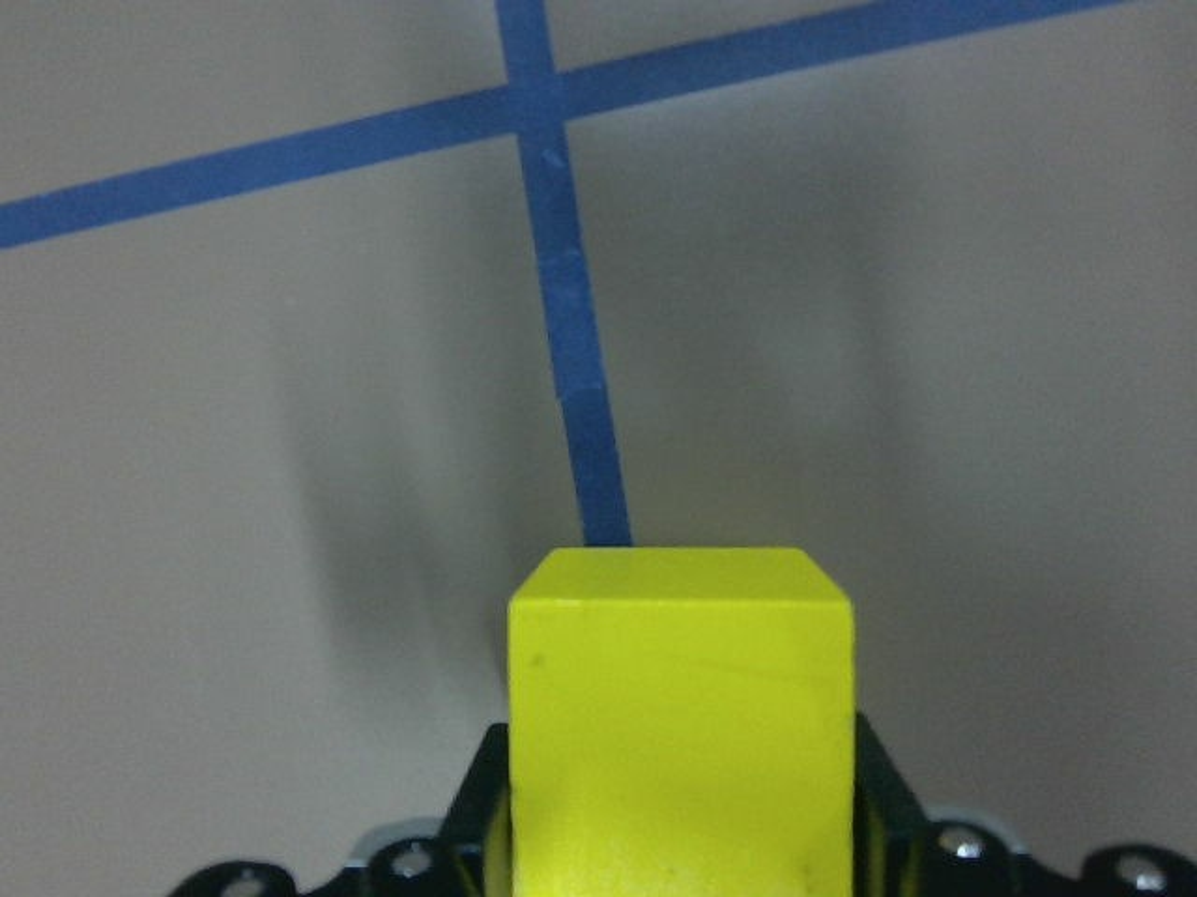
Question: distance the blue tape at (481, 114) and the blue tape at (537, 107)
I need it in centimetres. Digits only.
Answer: 1.2

